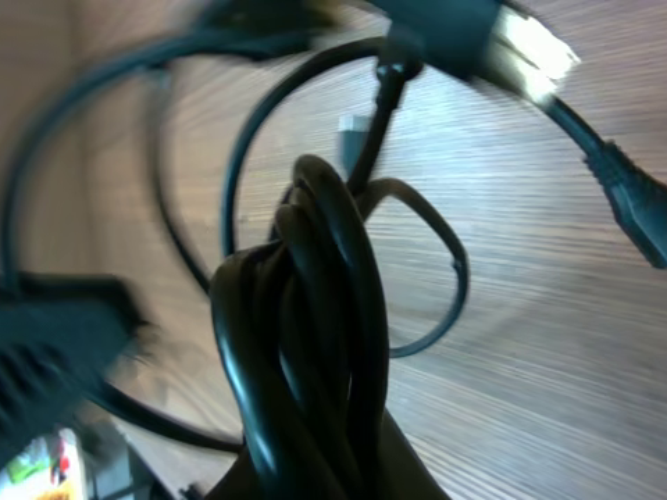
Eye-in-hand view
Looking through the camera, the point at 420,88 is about 26 cm away.
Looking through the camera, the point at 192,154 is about 48 cm away.
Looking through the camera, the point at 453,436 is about 26 cm away.
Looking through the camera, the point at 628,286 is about 19 cm away.
